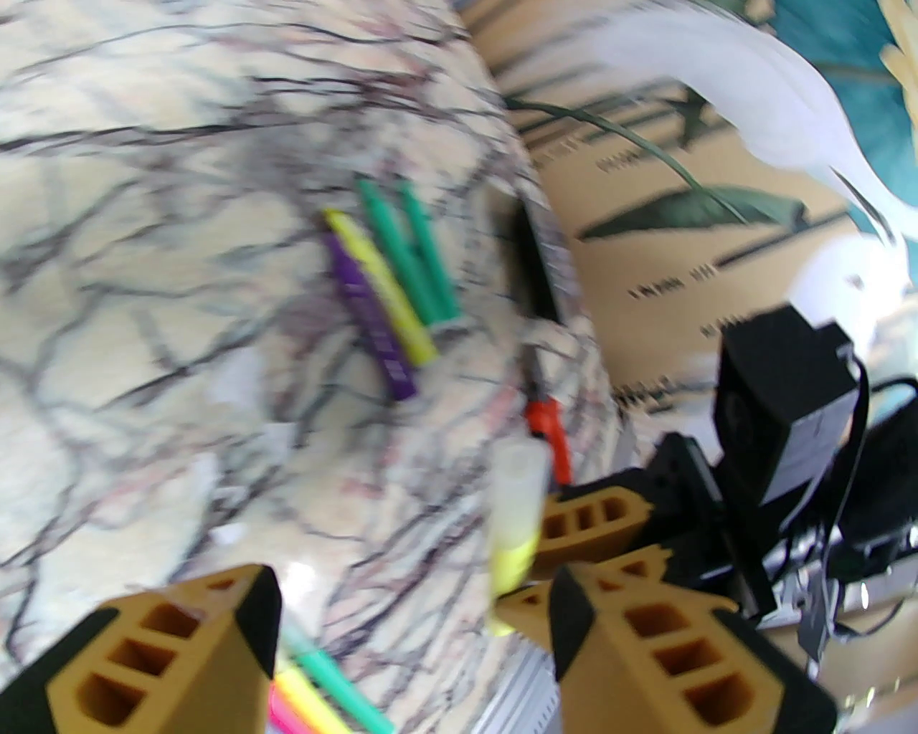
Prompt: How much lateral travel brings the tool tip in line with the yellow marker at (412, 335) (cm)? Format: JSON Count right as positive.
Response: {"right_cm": 1.2}

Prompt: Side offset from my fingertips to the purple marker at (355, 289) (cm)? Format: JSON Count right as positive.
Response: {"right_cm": -2.2}

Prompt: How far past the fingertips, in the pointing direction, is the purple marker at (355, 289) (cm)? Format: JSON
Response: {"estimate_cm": 20.6}

